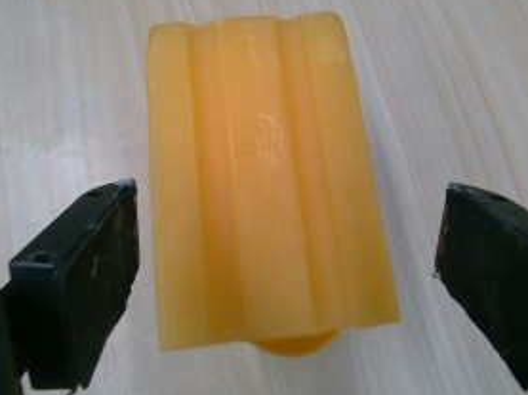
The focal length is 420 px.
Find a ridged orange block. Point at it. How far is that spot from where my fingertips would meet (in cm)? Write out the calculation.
Where the fingertips would meet: pixel (279, 197), depth: about 11.2 cm
Ridged orange block: pixel (273, 277), depth: about 12.2 cm
Ahead = object depth - fingertip depth = 12.2 - 11.2 = 1.0 cm
Right of the fingertips: about -0.1 cm
Down from the fingertips: about 2.4 cm
Total distance = sqrt(ahead^2 + right^2 + down^2) = sqrt(1.0^2 + (-0.1)^2 + 2.4^2) = 2.6 cm
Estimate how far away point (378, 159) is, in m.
0.225
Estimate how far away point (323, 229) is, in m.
0.127
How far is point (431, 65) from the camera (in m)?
0.241
